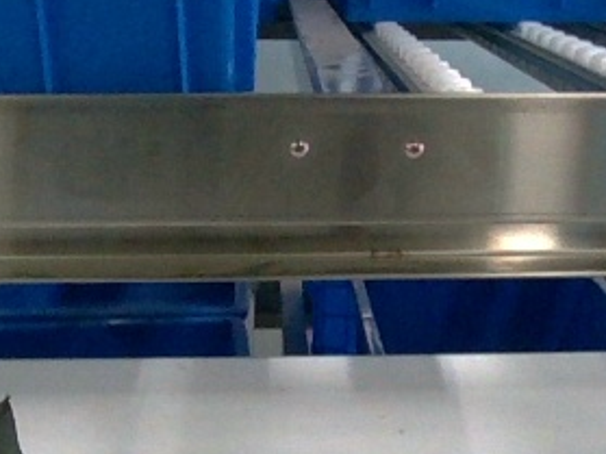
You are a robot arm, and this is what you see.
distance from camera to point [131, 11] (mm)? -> 405 mm
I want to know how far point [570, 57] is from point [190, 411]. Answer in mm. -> 488 mm
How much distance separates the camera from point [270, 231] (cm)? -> 44.5 cm
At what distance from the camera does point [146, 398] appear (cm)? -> 48.7 cm
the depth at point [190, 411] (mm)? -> 478 mm
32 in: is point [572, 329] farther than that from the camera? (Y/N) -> Y
